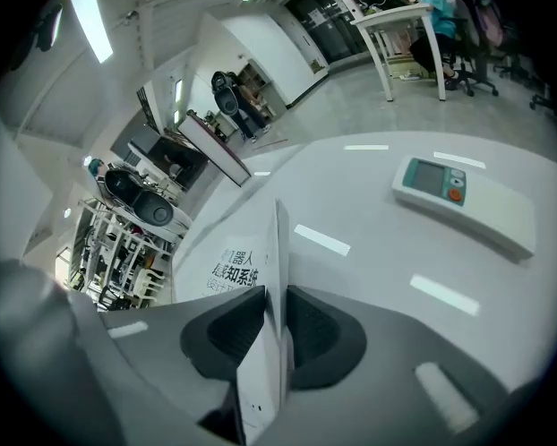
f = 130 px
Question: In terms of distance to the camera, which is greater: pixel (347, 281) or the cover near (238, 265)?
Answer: The cover near (238, 265).

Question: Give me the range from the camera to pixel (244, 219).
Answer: 0.272 m.

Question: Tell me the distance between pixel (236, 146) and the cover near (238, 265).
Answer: 3.216 m.

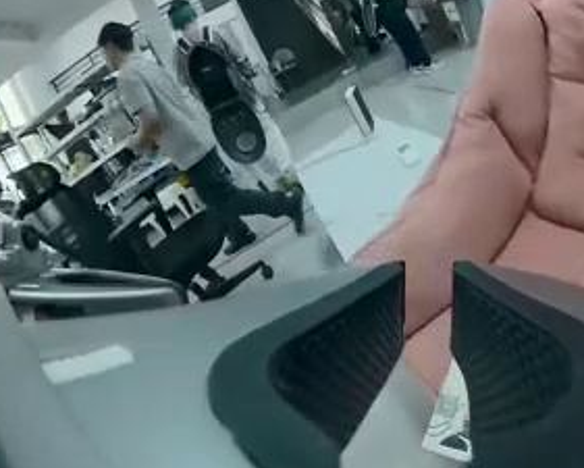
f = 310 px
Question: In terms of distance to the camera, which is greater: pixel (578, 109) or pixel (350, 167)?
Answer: Pixel (350, 167).

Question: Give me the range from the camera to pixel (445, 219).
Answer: 0.494 m.

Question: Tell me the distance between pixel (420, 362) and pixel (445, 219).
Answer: 0.241 m.

